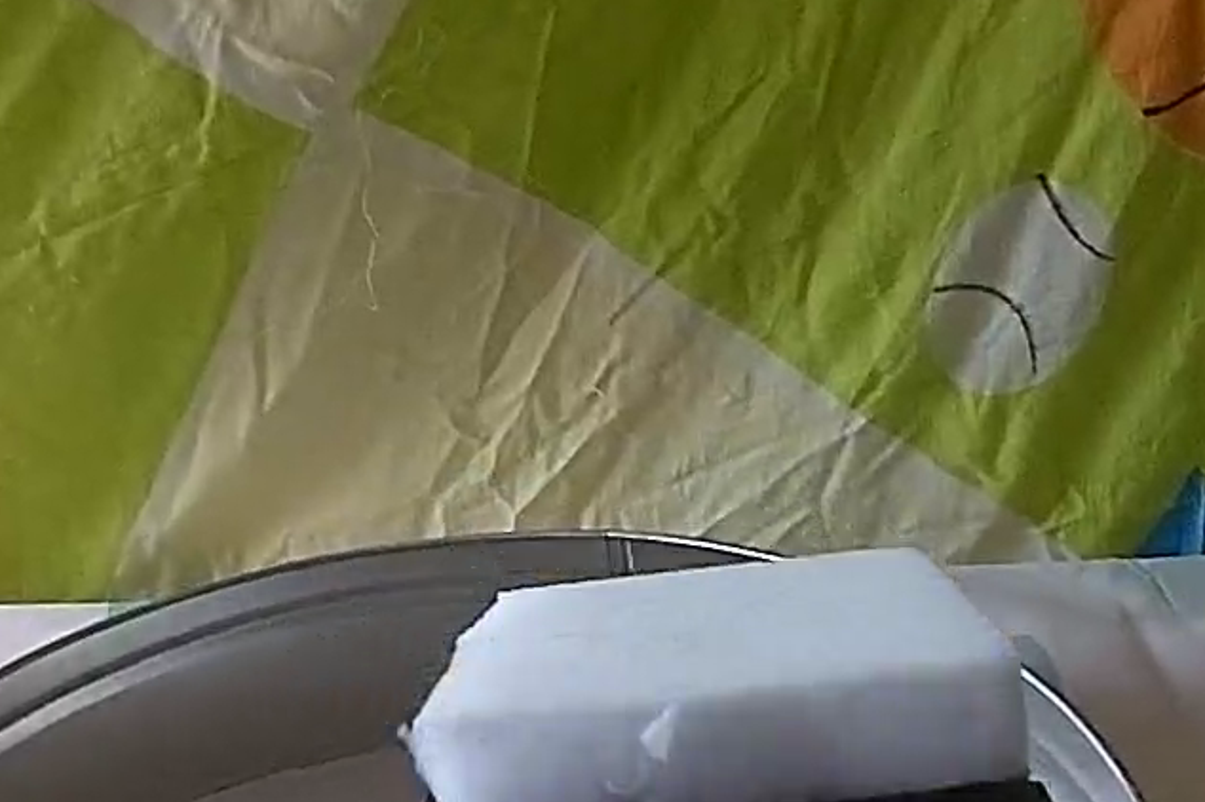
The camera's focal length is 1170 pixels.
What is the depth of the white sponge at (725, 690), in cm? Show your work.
True size ≈ 5.1 cm
Edges: (413, 726), (1013, 657)
Size in the image = sqrt((1013 - 413)^2 + (726 - 657)^2) = 604 px
Distance = focal length * true size / size in the image = 1170 * 5.1 / 604 = 9.9 cm
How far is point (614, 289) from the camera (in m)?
0.37
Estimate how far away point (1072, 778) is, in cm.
19.8
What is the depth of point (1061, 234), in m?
0.35
